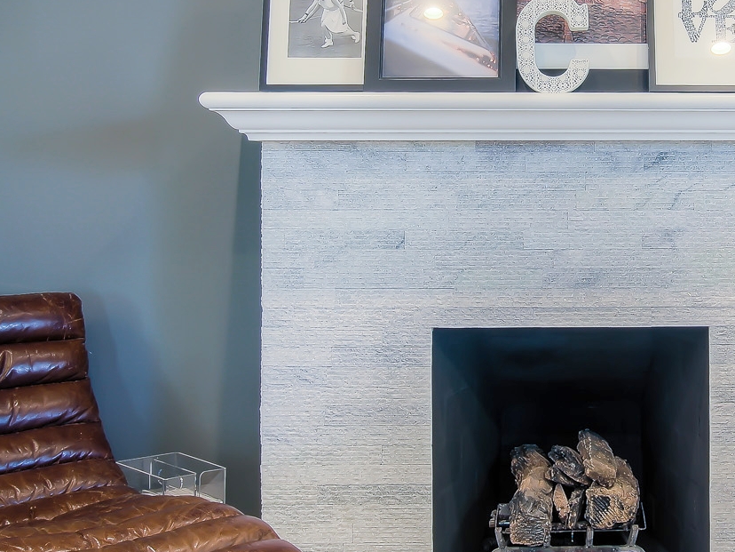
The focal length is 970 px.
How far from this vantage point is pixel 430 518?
8.10 feet

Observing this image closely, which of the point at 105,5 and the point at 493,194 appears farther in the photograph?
the point at 105,5

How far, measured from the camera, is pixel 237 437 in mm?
2885

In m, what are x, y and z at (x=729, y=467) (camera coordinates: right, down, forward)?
(0.91, 0.49, 2.34)

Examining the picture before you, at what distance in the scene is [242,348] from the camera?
2859mm

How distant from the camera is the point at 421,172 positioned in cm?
244

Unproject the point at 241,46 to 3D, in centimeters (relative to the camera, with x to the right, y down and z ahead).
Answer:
(-33, -63, 279)

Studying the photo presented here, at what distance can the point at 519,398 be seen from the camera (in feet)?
9.36

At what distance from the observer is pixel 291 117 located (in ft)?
7.93

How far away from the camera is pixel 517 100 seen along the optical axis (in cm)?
226

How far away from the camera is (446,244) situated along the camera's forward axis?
244 cm

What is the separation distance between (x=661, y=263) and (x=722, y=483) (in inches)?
22.8

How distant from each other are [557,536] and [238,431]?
0.94 meters

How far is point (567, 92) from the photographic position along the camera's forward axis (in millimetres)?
2294

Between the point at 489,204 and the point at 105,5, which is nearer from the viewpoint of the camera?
the point at 489,204

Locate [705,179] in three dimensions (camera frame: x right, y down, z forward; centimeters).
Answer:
(84, -24, 231)

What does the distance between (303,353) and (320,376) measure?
73 millimetres

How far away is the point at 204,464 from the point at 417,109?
1195mm

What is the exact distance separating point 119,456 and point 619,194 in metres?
1.59

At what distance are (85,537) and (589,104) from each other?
139cm
